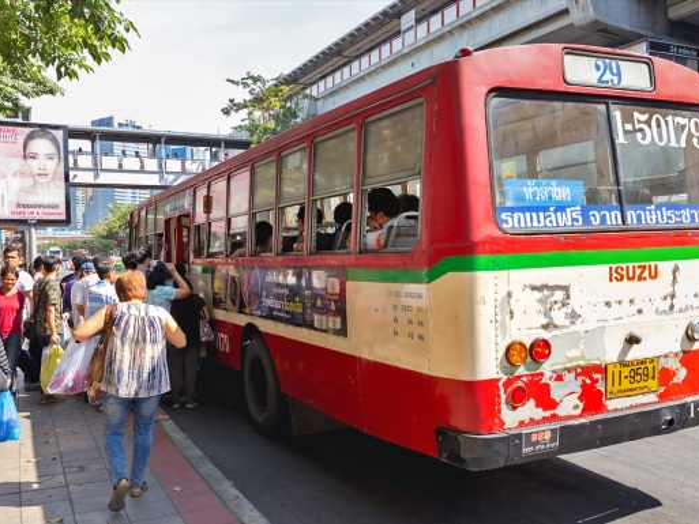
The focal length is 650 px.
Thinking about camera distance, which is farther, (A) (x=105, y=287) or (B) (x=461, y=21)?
(B) (x=461, y=21)

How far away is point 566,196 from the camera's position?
165 inches

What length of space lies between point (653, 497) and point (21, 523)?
443 cm

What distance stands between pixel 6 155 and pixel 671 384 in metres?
12.9

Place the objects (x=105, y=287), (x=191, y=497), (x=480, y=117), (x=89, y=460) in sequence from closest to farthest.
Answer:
(x=480, y=117)
(x=191, y=497)
(x=89, y=460)
(x=105, y=287)

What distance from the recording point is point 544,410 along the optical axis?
398cm

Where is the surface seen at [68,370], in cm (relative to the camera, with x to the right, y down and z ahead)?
(-255, 99, 590)

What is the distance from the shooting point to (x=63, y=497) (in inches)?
189

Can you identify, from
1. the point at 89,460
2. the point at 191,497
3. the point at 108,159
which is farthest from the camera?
the point at 108,159

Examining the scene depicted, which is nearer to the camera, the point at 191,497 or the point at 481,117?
the point at 481,117

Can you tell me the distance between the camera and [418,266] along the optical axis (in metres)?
4.09

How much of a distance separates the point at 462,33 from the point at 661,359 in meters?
26.0

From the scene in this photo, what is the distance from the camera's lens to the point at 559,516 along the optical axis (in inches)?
178

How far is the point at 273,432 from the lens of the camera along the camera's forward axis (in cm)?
650

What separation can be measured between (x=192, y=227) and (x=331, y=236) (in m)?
4.55

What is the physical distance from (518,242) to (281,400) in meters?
3.25

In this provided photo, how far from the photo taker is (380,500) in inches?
195

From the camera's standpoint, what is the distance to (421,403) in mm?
4085

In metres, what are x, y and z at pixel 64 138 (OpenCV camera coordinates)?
(-6.01, -2.62, 13.72)

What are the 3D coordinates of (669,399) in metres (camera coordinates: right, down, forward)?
(2.16, 0.93, 4.43)

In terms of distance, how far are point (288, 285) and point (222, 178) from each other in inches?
101

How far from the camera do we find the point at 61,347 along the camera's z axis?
8.29m
